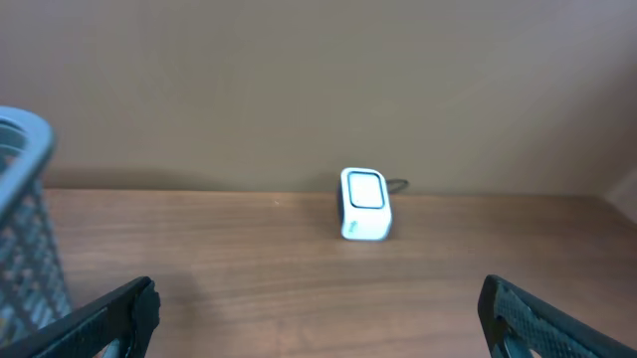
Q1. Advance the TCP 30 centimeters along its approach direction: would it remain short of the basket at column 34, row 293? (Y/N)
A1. N

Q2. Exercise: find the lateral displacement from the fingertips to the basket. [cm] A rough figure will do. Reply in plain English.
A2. Approximately 25 centimeters left.

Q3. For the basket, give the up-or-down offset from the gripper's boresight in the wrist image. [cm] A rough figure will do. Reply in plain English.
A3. It's 15 centimeters down.

